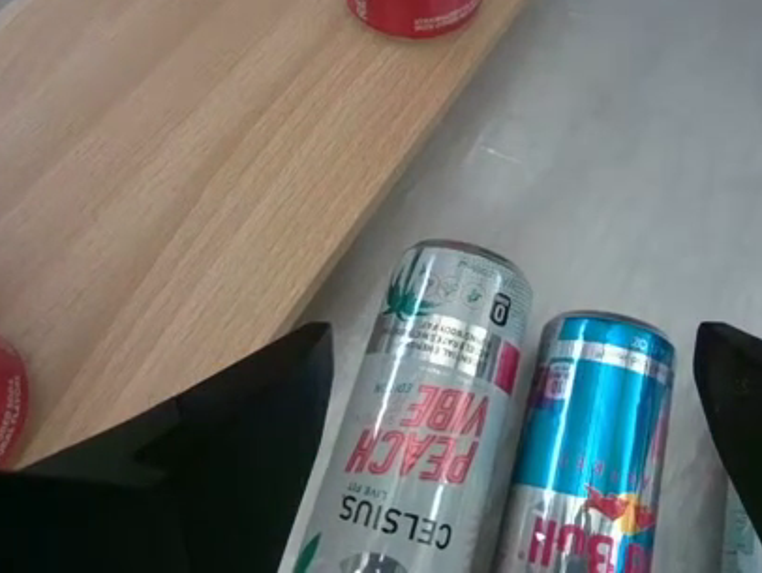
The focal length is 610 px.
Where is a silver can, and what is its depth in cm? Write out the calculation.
Pixel: (423, 404)
Endpoints: (351, 397), (503, 449)
Span in pixels = sqrt((503 - 351)^2 + (449 - 397)^2) = 161 px
Physical span ≈ 5.6 cm
Depth = focal length * physical span / span in pixels = 610 * 5.6 / 161 = 21.2 cm
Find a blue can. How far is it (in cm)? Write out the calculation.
Pixel: (580, 442)
Endpoints: (520, 437), (663, 461)
Span in pixels = sqrt((663 - 520)^2 + (461 - 437)^2) = 145 px
Physical span ≈ 4.9 cm
Depth = focal length * physical span / span in pixels = 610 * 4.9 / 145 = 20.6 cm
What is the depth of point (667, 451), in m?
0.258
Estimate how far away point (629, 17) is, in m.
0.359
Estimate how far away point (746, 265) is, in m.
0.296
